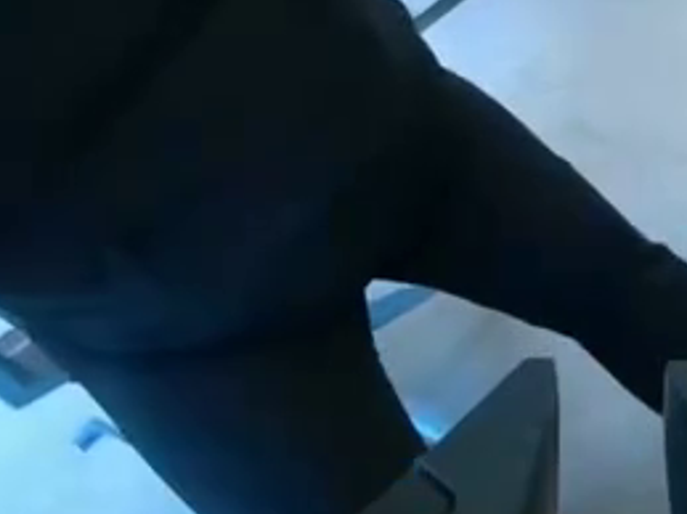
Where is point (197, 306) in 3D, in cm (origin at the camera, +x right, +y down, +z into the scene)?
(-8.9, 3.1, 58.6)

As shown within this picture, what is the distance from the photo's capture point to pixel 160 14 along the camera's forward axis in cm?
51.7

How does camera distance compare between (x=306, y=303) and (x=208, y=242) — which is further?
(x=306, y=303)

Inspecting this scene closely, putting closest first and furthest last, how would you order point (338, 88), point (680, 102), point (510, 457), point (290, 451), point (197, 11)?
point (510, 457), point (197, 11), point (338, 88), point (290, 451), point (680, 102)

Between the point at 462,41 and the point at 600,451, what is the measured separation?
3.926 ft

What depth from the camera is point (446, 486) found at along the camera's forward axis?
70 millimetres

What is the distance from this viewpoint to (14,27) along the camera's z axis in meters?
0.483

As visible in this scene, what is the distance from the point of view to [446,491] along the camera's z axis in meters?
0.070

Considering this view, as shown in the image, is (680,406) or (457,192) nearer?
(680,406)

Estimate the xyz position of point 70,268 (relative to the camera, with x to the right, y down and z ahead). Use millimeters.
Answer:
(-157, 7, 559)

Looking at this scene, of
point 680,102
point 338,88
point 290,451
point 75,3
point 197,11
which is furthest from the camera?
point 680,102

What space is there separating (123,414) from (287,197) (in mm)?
205

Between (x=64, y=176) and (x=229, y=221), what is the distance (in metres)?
0.095

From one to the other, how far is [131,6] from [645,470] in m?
0.927

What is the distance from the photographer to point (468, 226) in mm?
669

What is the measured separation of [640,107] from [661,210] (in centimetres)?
29.9

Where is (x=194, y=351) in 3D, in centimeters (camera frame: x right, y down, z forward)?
(-9.5, 6.3, 61.3)

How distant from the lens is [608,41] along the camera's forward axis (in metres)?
1.834

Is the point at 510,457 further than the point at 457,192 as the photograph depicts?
No

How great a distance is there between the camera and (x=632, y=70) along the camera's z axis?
1.731 metres

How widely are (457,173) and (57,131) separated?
283 millimetres

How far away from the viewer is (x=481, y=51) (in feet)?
6.577

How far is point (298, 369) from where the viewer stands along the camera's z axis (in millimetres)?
634
